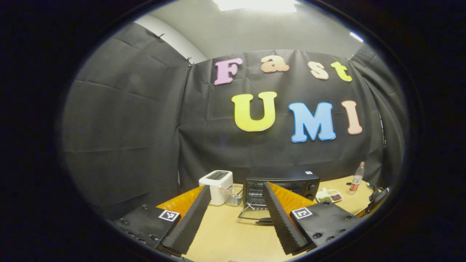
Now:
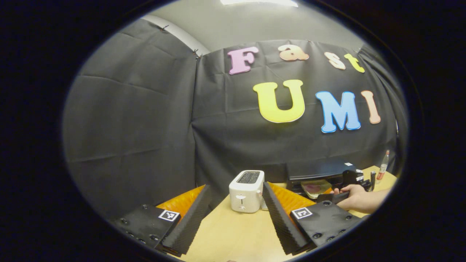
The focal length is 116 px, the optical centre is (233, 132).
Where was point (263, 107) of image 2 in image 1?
[237, 117]
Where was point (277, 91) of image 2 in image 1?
[252, 102]
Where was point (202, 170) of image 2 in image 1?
[185, 168]
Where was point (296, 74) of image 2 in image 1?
[272, 86]
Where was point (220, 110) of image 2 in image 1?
[203, 118]
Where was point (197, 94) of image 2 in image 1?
[185, 102]
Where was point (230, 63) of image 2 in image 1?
[215, 74]
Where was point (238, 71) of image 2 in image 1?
[221, 82]
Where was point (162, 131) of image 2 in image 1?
[153, 133]
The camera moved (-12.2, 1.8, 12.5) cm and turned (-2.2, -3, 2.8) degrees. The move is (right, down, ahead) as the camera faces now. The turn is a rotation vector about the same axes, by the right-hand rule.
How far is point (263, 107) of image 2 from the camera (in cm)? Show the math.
Same point in image 1: (237, 117)
Lens distortion: too large to triangulate
Depth by eye ≈ 73.5 cm
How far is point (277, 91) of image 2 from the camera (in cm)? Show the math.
Same point in image 1: (252, 102)
Lens distortion: too large to triangulate
Depth by eye ≈ 72.8 cm
